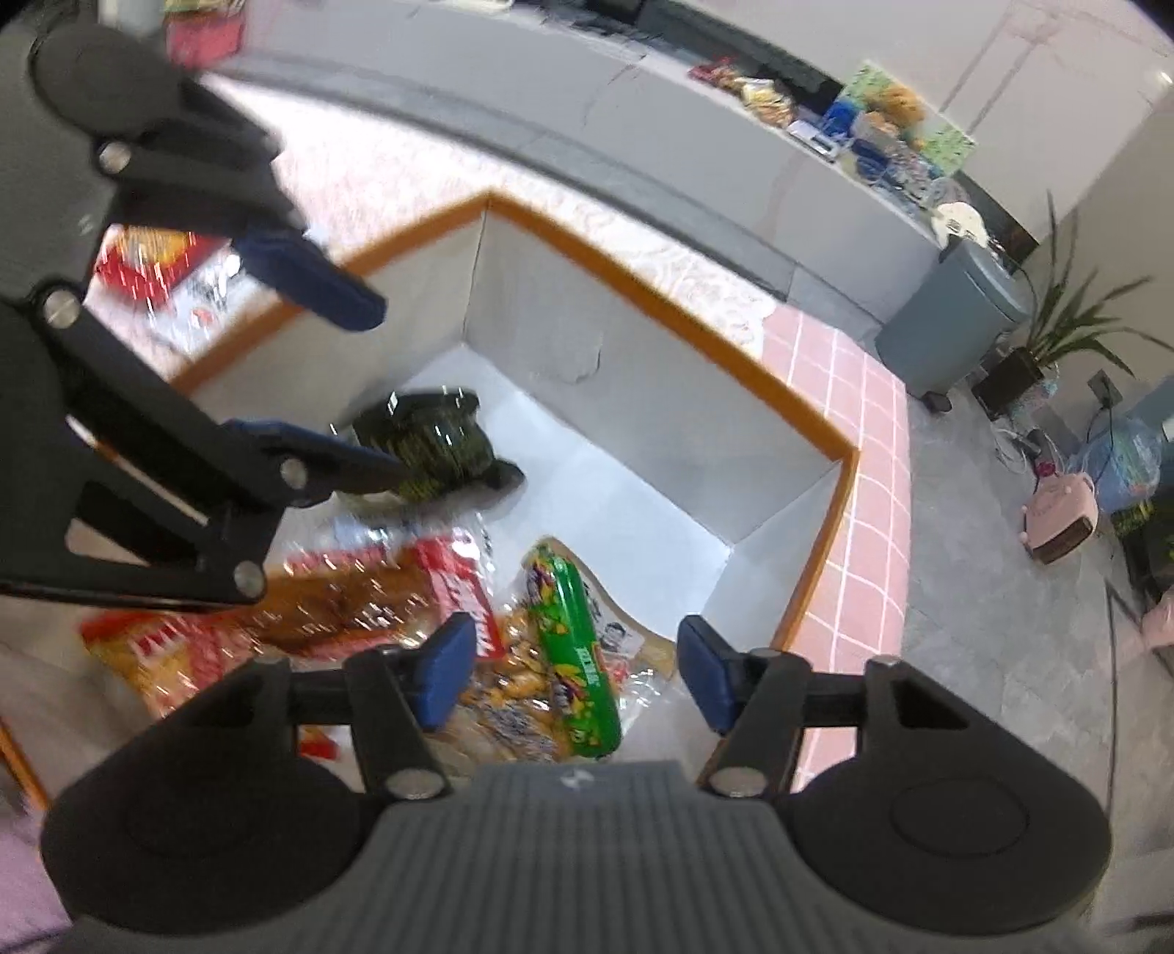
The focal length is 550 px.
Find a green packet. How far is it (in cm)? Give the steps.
Location: (560, 614)
Opposite edges: (547, 657), (596, 643)
Apparent size = sqrt((596 - 547)^2 + (657 - 643)^2) = 51 px
Actual size: about 2.0 cm
Distance from the camera = focal length * actual size / apparent size = 550 * 2.0 / 51 = 21.6 cm
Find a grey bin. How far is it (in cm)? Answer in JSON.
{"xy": [968, 299], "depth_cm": 94.9}
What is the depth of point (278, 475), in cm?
11.3
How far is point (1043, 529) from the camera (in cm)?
102.7
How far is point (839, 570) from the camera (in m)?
0.329
